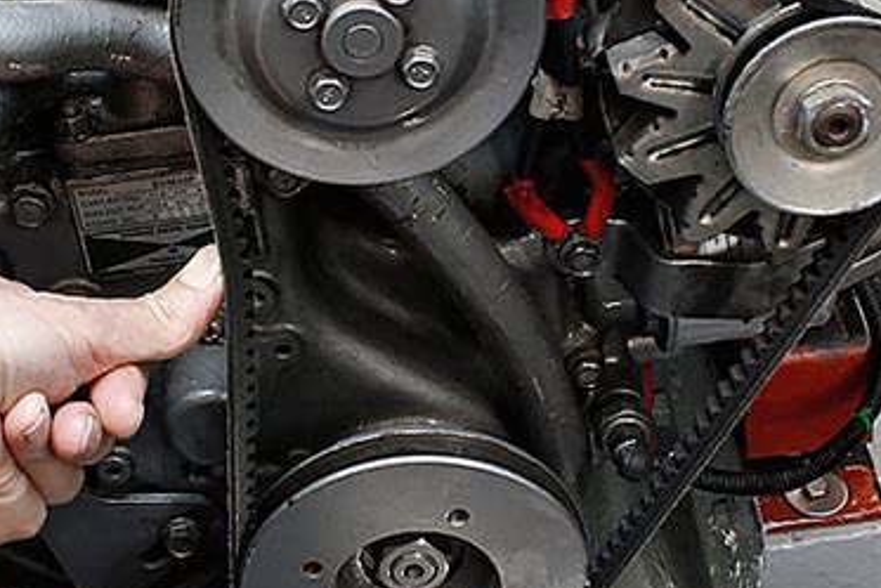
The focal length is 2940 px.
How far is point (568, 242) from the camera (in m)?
1.073
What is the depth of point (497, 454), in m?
1.078
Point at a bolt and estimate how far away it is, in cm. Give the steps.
Location: (834, 119)
Endpoints: (797, 123), (872, 109)
Size in the image = sqrt((872 - 797)^2 + (123 - 109)^2) = 76 px
Physical size ≈ 2.5 cm
Distance from the camera = focal length * physical size / size in the image = 2940 * 2.5 / 76 = 96.7 cm
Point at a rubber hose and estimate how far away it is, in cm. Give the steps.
Location: (494, 315)
Endpoints: (409, 180), (586, 468)
Size in the image = sqrt((586 - 409)^2 + (468 - 180)^2) = 338 px
Physical size ≈ 12.2 cm
Distance from the camera = focal length * physical size / size in the image = 2940 * 12.2 / 338 = 106.1 cm
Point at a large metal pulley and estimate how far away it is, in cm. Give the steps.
Location: (357, 15)
Endpoints: (173, 10), (542, 20)
Size in the image = sqrt((542 - 173)^2 + (20 - 10)^2) = 369 px
Physical size ≈ 11.8 cm
Distance from the camera = focal length * physical size / size in the image = 2940 * 11.8 / 369 = 94.0 cm
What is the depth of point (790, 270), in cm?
106.9
